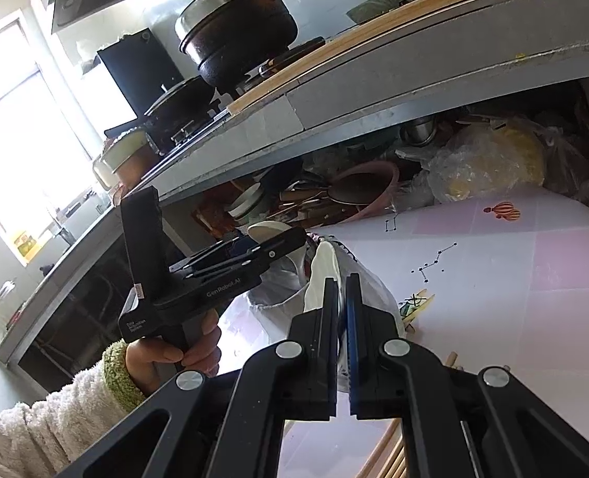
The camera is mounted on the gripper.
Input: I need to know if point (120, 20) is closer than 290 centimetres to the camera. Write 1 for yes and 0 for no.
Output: 1
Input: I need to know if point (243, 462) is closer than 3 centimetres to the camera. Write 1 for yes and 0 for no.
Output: 0
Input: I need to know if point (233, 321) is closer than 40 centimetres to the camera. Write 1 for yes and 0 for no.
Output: 0
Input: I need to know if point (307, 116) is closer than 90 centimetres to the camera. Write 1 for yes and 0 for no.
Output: 1
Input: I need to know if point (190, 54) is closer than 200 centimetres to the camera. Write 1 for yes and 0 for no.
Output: 1
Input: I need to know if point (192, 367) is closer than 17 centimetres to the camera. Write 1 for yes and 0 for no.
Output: 0
